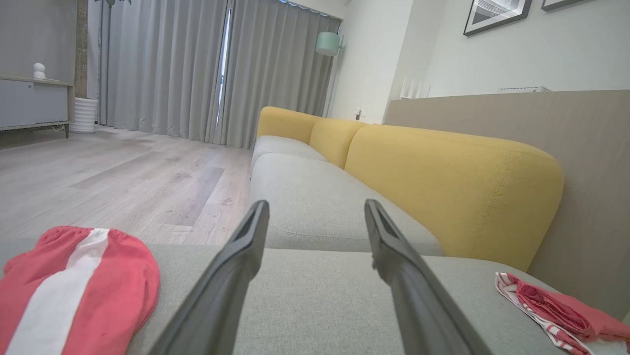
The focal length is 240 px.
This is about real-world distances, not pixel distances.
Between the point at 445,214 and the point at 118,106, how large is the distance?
12.775 feet

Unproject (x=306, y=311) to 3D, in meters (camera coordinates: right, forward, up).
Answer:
(-0.011, 0.288, -0.148)

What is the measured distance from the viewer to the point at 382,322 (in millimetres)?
292

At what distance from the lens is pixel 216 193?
1.642 meters

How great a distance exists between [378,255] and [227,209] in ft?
4.774

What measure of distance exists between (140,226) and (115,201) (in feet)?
1.019

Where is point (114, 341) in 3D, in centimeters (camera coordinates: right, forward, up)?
(-15.8, 18.0, -12.1)

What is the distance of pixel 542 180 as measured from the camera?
675 mm

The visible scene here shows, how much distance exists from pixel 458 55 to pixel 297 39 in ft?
7.922

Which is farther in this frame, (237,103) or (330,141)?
(237,103)

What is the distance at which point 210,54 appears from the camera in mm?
3128

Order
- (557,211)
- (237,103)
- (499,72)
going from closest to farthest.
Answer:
1. (557,211)
2. (499,72)
3. (237,103)

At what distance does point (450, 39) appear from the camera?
67.12 inches

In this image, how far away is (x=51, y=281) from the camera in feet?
0.681

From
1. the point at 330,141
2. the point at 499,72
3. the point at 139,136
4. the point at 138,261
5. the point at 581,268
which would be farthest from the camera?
the point at 139,136

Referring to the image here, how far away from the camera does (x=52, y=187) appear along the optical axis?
121.0 cm

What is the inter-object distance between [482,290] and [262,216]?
485 mm

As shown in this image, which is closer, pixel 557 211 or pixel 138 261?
pixel 138 261

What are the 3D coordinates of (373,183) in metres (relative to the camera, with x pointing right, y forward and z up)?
(0.310, 1.288, 0.026)

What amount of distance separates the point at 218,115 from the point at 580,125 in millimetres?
3540

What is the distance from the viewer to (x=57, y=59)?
220.8 centimetres

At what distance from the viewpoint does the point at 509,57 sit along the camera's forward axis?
1.272 meters

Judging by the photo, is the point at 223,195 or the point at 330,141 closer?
the point at 223,195
